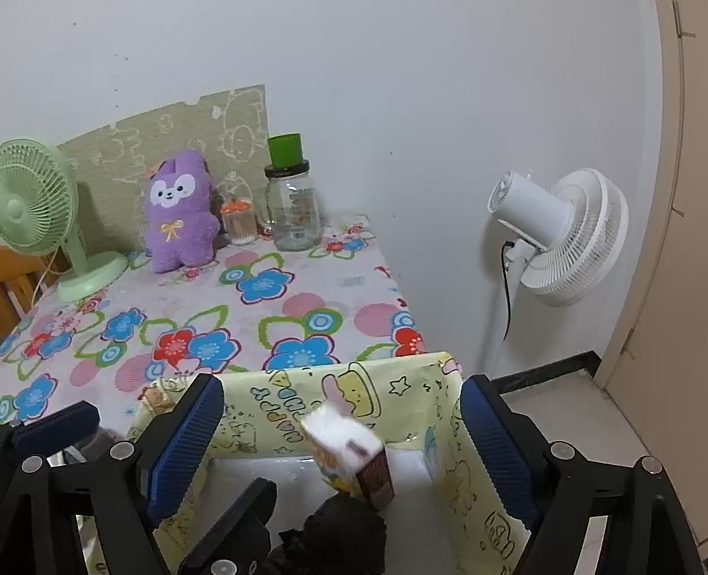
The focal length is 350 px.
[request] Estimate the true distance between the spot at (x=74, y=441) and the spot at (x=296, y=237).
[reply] 47.2 centimetres
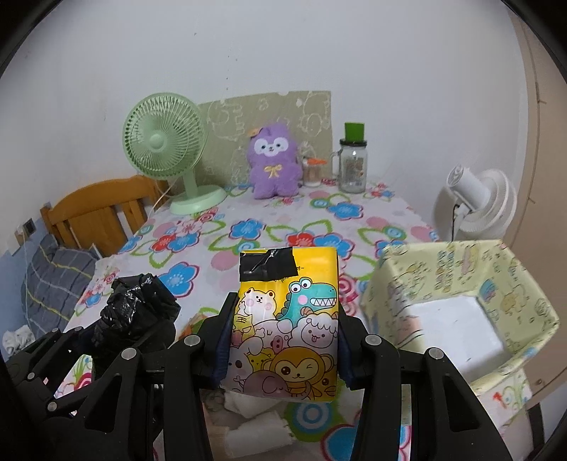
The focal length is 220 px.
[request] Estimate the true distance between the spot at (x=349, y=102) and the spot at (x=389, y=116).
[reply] 14.4 centimetres
